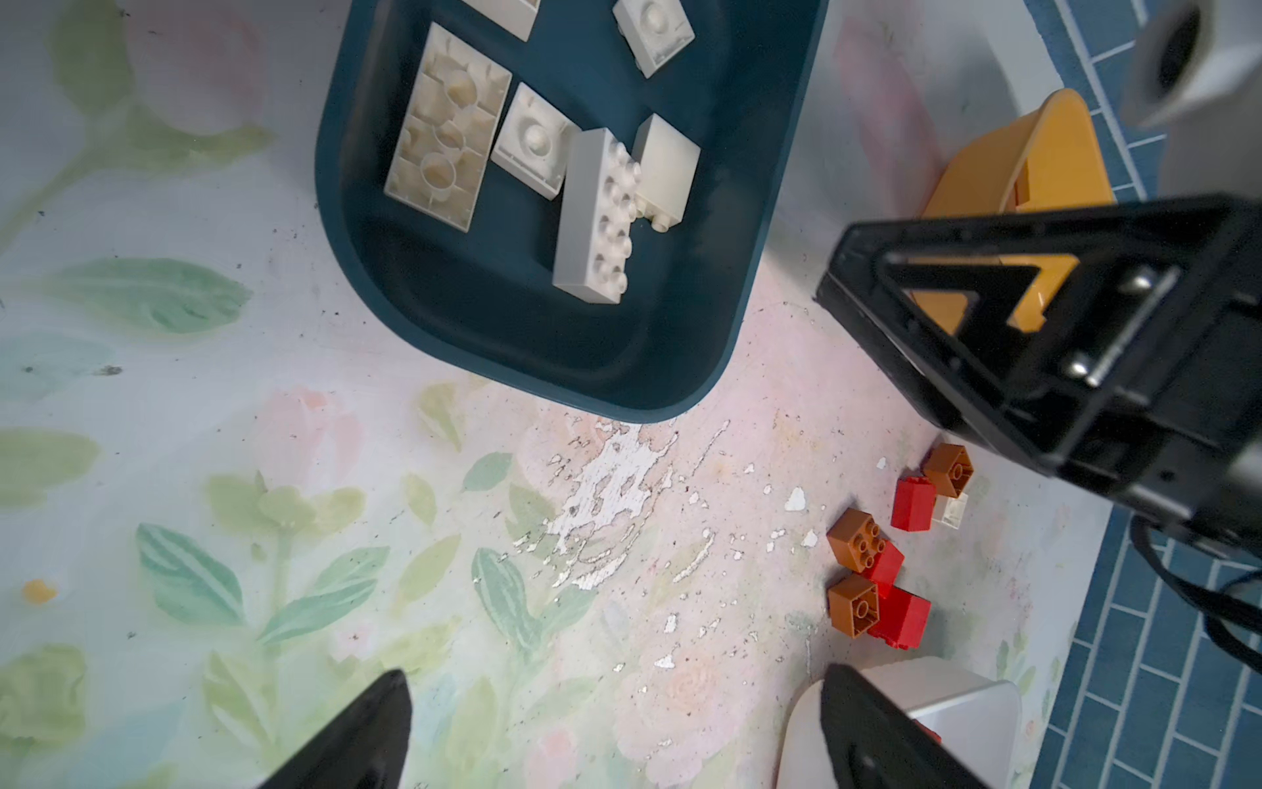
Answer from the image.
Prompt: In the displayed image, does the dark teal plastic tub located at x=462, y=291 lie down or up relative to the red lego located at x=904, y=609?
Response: up

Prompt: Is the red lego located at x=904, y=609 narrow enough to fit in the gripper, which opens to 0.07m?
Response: Yes

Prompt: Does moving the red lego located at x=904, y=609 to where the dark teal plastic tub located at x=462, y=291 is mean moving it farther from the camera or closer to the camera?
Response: closer

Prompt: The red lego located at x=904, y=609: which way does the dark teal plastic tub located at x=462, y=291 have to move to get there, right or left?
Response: right

